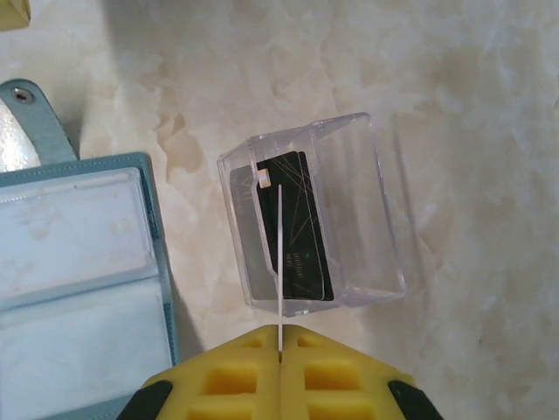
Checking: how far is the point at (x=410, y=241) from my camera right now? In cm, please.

25.5 cm

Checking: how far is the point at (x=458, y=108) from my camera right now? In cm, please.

26.6 cm

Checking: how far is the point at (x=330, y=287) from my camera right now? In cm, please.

18.9 cm

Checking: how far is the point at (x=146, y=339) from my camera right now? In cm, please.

20.5 cm

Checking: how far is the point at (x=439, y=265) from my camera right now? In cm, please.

25.9 cm

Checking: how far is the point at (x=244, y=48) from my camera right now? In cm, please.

23.9 cm

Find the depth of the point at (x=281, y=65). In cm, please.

24.3 cm

